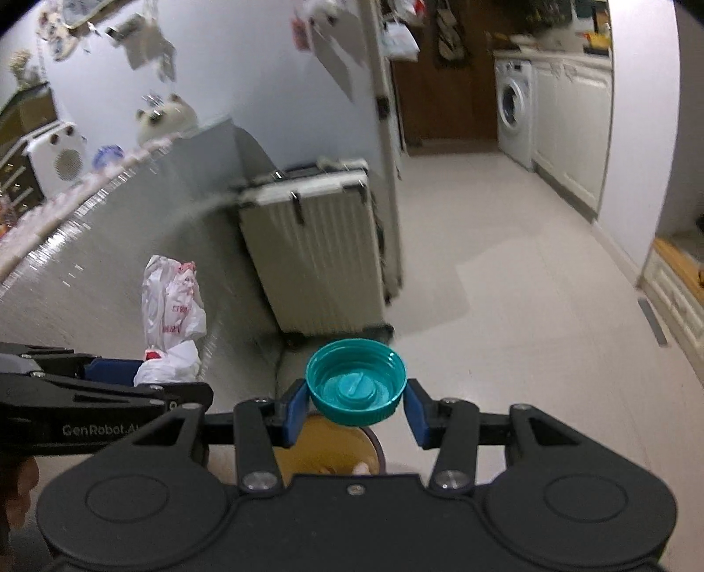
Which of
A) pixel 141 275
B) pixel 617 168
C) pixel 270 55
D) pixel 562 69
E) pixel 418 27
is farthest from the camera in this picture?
pixel 418 27

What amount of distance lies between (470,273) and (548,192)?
3.351ft

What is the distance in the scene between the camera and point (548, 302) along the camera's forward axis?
1040 mm

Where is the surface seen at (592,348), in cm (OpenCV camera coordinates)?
(74.9, 13.6, 85.4)

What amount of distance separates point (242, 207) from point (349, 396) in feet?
2.364

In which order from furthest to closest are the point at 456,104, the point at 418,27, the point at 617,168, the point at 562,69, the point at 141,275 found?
the point at 456,104 > the point at 418,27 > the point at 562,69 > the point at 617,168 > the point at 141,275

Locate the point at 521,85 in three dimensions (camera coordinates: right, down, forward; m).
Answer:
(1.084, -1.485, 1.626)

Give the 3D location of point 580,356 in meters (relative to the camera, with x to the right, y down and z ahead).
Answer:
(0.687, 0.158, 0.847)

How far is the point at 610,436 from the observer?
24.98 inches

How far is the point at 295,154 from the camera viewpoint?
84.8cm

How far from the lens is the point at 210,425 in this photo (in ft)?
0.283

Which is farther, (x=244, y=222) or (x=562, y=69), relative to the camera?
(x=562, y=69)

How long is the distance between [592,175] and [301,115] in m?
1.370

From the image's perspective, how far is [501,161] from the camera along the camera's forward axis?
2153 millimetres

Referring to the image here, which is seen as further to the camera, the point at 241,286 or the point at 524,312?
the point at 524,312

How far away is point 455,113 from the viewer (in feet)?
7.752

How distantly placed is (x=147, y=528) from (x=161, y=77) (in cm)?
109.6

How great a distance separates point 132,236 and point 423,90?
2639mm

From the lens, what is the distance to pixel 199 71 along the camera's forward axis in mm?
662

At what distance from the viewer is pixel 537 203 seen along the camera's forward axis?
1.598 metres

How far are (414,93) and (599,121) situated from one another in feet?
5.537

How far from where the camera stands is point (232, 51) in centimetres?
63.4

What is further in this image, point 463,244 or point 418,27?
point 418,27
